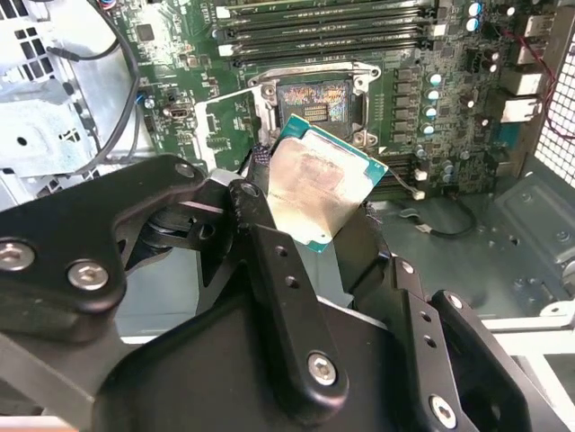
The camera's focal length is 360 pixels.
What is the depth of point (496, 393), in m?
0.087
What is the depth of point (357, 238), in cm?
14.0
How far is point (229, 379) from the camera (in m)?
0.060
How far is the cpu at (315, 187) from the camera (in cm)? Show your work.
Real size ≈ 4.1 cm
Opposite edges: (269, 161), (355, 210)
Size in pixels = √((355 − 269)² + (210 − 161)²) = 99 px
Depth = focal length × real size / size in pixels = 360 × 4.1 / 99 = 14.9 cm
